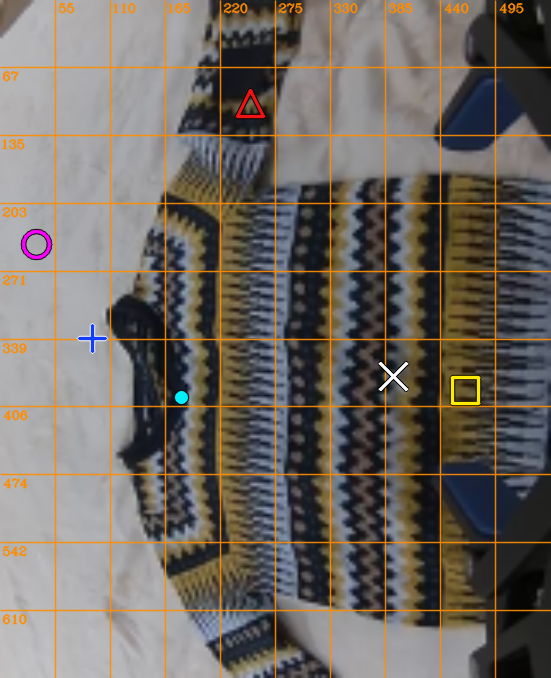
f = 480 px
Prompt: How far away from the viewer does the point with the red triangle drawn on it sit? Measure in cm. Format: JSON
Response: {"answer_cm": 46.4}

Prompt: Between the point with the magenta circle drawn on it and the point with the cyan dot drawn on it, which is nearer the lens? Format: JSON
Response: {"answer": "point with the cyan dot drawn on it"}

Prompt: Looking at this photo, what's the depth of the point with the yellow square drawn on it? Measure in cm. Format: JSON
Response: {"answer_cm": 33.7}

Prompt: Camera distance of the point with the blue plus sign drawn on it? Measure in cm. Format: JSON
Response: {"answer_cm": 58.9}

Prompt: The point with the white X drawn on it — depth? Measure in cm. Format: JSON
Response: {"answer_cm": 36.9}

